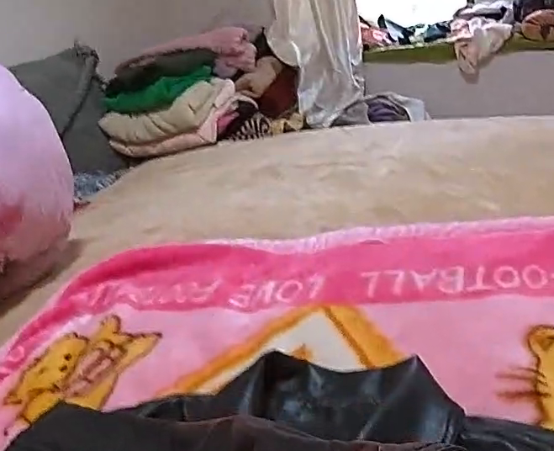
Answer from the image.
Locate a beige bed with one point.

column 413, row 167

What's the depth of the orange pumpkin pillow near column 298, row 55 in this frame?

no orange pumpkin pillow in view

